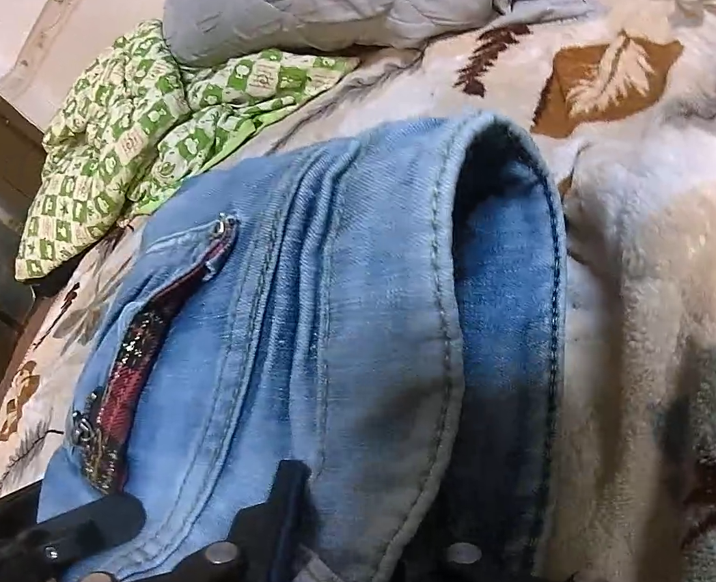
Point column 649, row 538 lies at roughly three inches from the camera.
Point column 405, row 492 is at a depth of three inches.
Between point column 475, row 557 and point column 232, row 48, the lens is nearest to point column 475, row 557.
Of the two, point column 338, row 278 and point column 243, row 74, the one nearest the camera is point column 338, row 278.
